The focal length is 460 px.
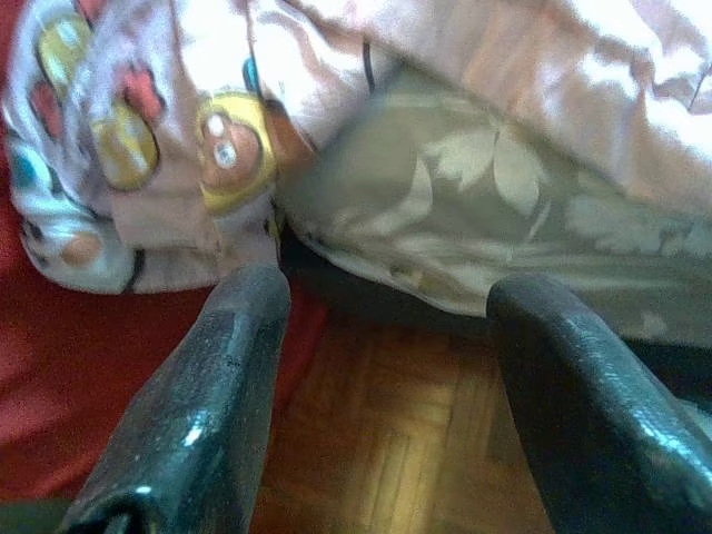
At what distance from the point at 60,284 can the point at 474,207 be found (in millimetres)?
330

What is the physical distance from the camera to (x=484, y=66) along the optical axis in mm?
251

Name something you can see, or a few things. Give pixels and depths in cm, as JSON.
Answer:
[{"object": "wooden floor", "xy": [389, 446], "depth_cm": 62.5}]

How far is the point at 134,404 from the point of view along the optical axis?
61 mm

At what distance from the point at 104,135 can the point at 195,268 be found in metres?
0.121

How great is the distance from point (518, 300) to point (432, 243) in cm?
24.5

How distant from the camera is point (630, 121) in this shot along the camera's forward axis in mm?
214

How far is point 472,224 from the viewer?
300 mm

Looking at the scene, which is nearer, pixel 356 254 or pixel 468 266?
pixel 468 266

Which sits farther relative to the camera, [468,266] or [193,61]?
[468,266]

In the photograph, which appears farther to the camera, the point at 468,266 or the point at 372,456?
the point at 372,456

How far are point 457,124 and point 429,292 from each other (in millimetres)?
171

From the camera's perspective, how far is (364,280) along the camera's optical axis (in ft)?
1.486

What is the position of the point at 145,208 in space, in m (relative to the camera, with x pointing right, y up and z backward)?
(-0.155, 0.042, -0.332)

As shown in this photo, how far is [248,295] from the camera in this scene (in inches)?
3.16

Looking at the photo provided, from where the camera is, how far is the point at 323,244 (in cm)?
40.0

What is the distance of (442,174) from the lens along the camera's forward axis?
0.286 metres

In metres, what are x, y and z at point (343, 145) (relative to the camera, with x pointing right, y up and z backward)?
(-0.008, 0.081, -0.303)
